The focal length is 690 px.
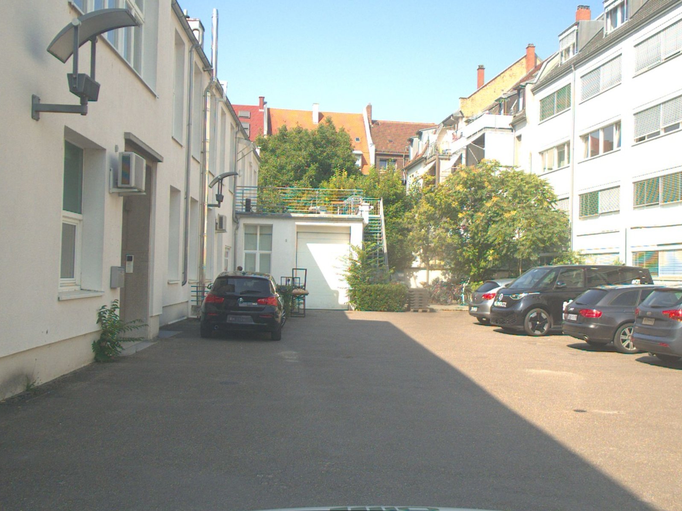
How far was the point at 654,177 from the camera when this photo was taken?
3238 centimetres

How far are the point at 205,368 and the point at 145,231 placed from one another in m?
4.36

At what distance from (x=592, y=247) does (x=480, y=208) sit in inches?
243

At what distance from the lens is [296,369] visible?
10.7 m

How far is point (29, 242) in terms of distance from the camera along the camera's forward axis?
7823mm

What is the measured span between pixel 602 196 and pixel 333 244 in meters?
14.2

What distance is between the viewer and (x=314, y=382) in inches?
375

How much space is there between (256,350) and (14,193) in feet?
21.2

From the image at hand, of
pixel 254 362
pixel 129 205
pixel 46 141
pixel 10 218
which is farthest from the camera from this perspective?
pixel 129 205

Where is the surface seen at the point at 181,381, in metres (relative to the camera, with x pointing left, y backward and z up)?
(2.10, -9.13, -1.59)

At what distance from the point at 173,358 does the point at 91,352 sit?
1.53 meters

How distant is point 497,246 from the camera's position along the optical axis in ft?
121

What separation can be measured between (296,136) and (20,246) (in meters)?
57.0

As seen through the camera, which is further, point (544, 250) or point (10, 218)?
point (544, 250)

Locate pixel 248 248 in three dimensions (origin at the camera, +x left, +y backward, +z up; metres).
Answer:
(4.19, -31.31, 0.30)

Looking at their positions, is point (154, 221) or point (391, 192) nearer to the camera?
point (154, 221)

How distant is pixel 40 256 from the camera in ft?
26.5

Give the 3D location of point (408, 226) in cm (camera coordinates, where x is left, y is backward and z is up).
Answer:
(-426, -4342, 174)

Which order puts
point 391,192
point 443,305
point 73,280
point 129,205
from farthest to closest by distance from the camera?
point 391,192 → point 443,305 → point 129,205 → point 73,280

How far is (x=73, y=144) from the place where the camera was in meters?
10.1

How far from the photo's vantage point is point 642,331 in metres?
12.9

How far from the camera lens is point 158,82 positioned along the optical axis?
13.7 m
